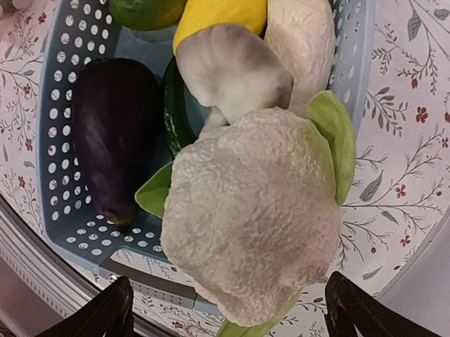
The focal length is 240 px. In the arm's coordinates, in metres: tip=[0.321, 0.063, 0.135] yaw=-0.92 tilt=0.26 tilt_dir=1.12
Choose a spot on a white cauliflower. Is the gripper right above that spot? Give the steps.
White cauliflower: at (252, 220)
Going straight down, the gripper lands at: (230, 283)
Gap right in the picture ≈ 0.009 m
Gap up in the picture ≈ 0.030 m
Picture right, in the arm's axes = (cos(yaw), sin(yaw)) = (cos(-0.92), sin(-0.92)) = (0.606, -0.796)
Picture up, in the arm's axes = (-sin(yaw), cos(yaw)) = (0.796, 0.606)
Move = gap right · picture right + gap up · picture up = 0.009 · (0.606, -0.796) + 0.030 · (0.796, 0.606) = (0.029, 0.011) m
Target = tip + move = (0.321, 0.063) + (0.029, 0.011) = (0.350, 0.074) m
Distance to move = √(0.029² + 0.011²) = 0.031 m
Lined up (within 0.02 m)? 0.031 ≥ 0.02, so no
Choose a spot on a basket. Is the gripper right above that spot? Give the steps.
Basket: at (85, 34)
Going straight down, the gripper lands at: (230, 283)
Gap right in the picture ≈ -0.125 m
Gap up in the picture ≈ 0.151 m
Picture right, in the arm's axes = (cos(yaw), sin(yaw)) = (cos(-0.92), sin(-0.92)) = (0.606, -0.796)
Picture up, in the arm's axes = (-sin(yaw), cos(yaw)) = (0.796, 0.606)
Move = gap right · picture right + gap up · picture up = -0.125 · (0.606, -0.796) + 0.151 · (0.796, 0.606) = (0.044, 0.191) m
Target = tip + move = (0.321, 0.063) + (0.044, 0.191) = (0.365, 0.254) m
Distance to move = √(0.044² + 0.191²) = 0.196 m
Lined up (within 0.02 m)? 0.196 ≥ 0.02, so no
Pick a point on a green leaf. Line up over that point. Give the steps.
Green leaf: at (327, 112)
Going straight down, the gripper lands at: (230, 283)
Gap right in the picture ≈ 0.042 m
Gap up in the picture ≈ 0.073 m
Picture right, in the arm's axes = (cos(yaw), sin(yaw)) = (cos(-0.92), sin(-0.92)) = (0.606, -0.796)
Picture up, in the arm's axes = (-sin(yaw), cos(yaw)) = (0.796, 0.606)
Move = gap right · picture right + gap up · picture up = 0.042 · (0.606, -0.796) + 0.073 · (0.796, 0.606) = (0.084, 0.011) m
Target = tip + move = (0.321, 0.063) + (0.084, 0.011) = (0.405, 0.074) m
Distance to move = √(0.084² + 0.011²) = 0.085 m
Lined up before moving (within 0.02 m)? 0.085 ≥ 0.02, so no
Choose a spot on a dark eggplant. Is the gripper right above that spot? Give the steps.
Dark eggplant: at (117, 105)
Going straight down, the gripper lands at: (230, 283)
Gap right in the picture ≈ -0.080 m
Gap up in the picture ≈ 0.083 m
Picture right, in the arm's axes = (cos(yaw), sin(yaw)) = (cos(-0.92), sin(-0.92)) = (0.606, -0.796)
Picture up, in the arm's axes = (-sin(yaw), cos(yaw)) = (0.796, 0.606)
Move = gap right · picture right + gap up · picture up = -0.080 · (0.606, -0.796) + 0.083 · (0.796, 0.606) = (0.018, 0.114) m
Target = tip + move = (0.321, 0.063) + (0.018, 0.114) = (0.339, 0.177) m
Distance to move = √(0.018² + 0.114²) = 0.115 m
Lined up (within 0.02 m)? 0.115 ≥ 0.02, so no
